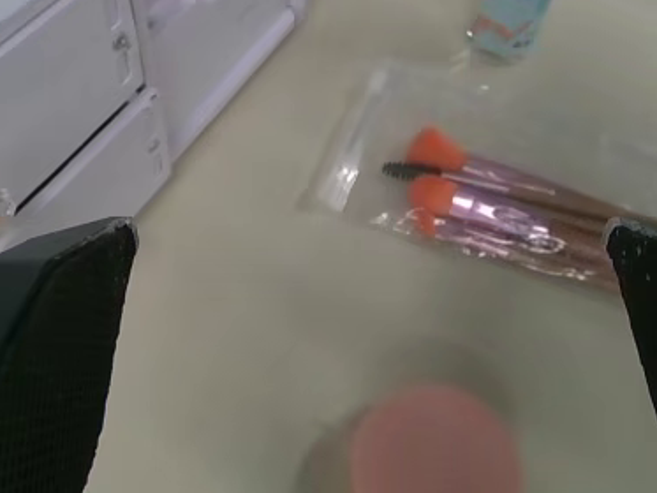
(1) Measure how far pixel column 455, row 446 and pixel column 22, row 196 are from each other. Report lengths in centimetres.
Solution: 15 cm or so.
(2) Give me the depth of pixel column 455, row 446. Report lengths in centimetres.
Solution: Maybe 23 cm.
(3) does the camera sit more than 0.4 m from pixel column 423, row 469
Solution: Nope
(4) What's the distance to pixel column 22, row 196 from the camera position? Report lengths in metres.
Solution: Roughly 0.20 m.
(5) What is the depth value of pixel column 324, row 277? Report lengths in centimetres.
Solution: It's roughly 27 cm from the lens.
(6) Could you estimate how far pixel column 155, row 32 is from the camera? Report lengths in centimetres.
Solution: I'd say 24 cm.
